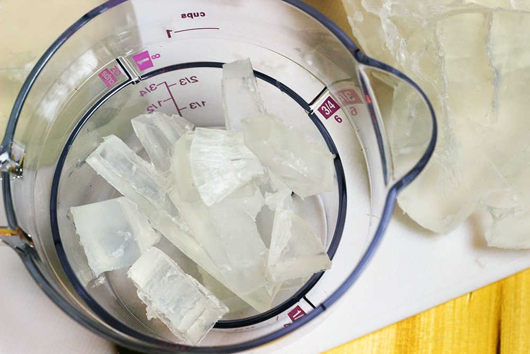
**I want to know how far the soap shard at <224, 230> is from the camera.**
roughly 18.8cm

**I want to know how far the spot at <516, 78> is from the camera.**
roughly 20.3cm

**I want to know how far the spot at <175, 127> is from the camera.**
roughly 20.0cm

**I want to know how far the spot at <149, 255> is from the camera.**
roughly 19.1cm

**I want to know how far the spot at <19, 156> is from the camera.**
roughly 18.7cm

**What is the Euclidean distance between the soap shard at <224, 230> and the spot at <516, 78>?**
roughly 8.7cm

